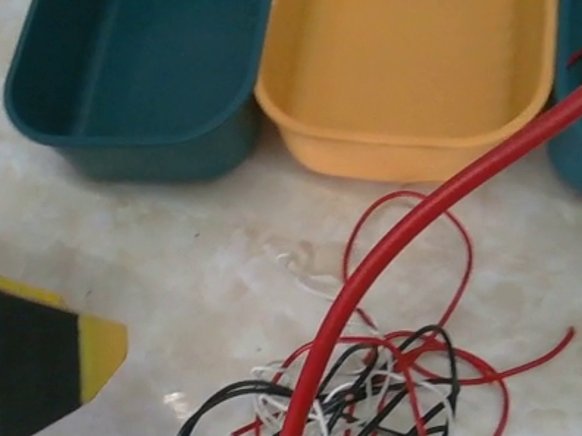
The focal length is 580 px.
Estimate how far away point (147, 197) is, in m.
0.393
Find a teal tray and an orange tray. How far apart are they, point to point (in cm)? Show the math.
Teal tray: pixel (135, 62), depth ≈ 43.0 cm
Orange tray: pixel (407, 59), depth ≈ 39.2 cm
Offset in the image plane ≈ 19.5 cm
Depth offset = 43.0 - 39.2 = 3.8 cm
Total distance = sqrt(offset in the image plane^2 + depth offset^2) = sqrt(19.5^2 + 3.8^2) = 19.9 cm
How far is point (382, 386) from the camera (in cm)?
32.2
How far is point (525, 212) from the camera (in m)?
0.348
